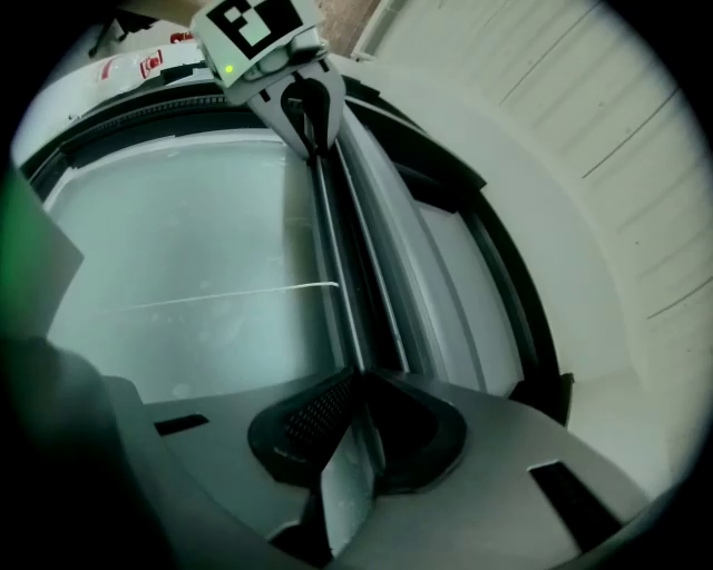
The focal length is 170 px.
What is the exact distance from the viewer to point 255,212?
7.94 inches

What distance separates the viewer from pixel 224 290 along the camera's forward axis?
155mm

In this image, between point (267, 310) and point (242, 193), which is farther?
point (242, 193)

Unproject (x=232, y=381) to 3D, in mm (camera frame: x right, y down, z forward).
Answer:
(-123, 94, 127)

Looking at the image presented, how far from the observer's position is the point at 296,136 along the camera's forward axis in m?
0.143

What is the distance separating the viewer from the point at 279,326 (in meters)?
0.161

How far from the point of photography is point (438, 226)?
56.7 centimetres

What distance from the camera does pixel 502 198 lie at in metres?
0.541

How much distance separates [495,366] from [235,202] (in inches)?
29.58

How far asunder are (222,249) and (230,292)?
0.180 ft

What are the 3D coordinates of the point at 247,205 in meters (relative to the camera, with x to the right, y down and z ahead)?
(-0.158, -0.113, 0.201)

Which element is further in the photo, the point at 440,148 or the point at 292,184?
the point at 440,148

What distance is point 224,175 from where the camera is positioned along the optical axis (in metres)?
0.202

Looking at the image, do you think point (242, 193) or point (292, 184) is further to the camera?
point (292, 184)

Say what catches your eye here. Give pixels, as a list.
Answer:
- bar [341,257]

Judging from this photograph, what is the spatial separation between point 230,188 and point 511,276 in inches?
33.43

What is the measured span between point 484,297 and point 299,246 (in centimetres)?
61.4

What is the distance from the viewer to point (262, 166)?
0.240m
